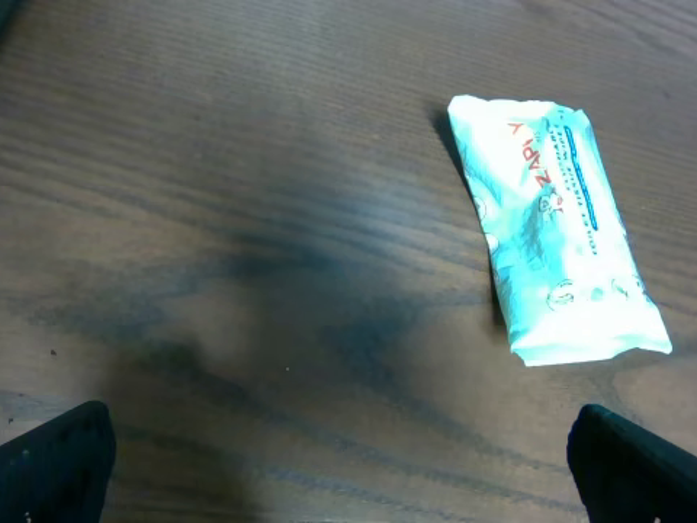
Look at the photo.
Need depth of the spot at pixel (25,140) from the camera. (in cm) A rough figure will do. Number only. Answer: 18
Estimate the distance that separates the spot at pixel (523,339) and the spot at pixel (208,334). (in cm) A rough figure will do. Number only. Answer: 12
What's the distance to the spot at pixel (60,270) from the camera position in cm? A rough figure will do. Number only. Answer: 17
What's the depth to the spot at pixel (228,419) in cm? A rough figure will do. Number only. Answer: 17
The spot at pixel (60,270) to the spot at pixel (228,419), how far in cm? A rough figure will do. Number only. Answer: 8
the spot at pixel (196,496) further than 30 cm from cam Answer: No
Camera-to-spot at pixel (208,334) range in cm? A rough figure will do. Number only. Answer: 18
